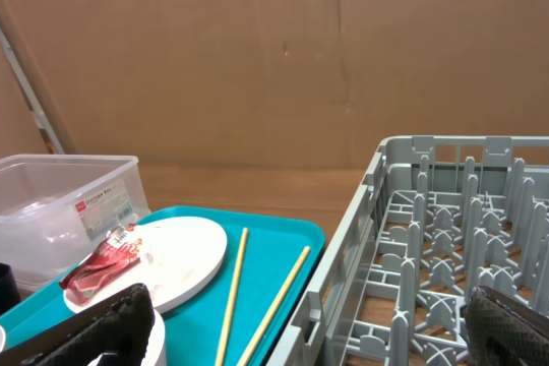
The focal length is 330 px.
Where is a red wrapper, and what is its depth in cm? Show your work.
Pixel: (113, 258)
Opposite edges: (75, 294), (133, 239)
Size in pixels = √((133 − 75)² + (294 − 239)²) = 80 px
Real size ≈ 9.1 cm
Depth = focal length × real size / size in pixels = 330 × 9.1 / 80 = 37.5 cm
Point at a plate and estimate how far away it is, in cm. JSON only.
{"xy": [185, 239], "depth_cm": 45.6}
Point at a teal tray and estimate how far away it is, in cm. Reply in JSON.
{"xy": [281, 235], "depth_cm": 45.3}
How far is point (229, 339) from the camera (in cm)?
30.9
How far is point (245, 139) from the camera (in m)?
0.684
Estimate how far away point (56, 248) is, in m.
0.405
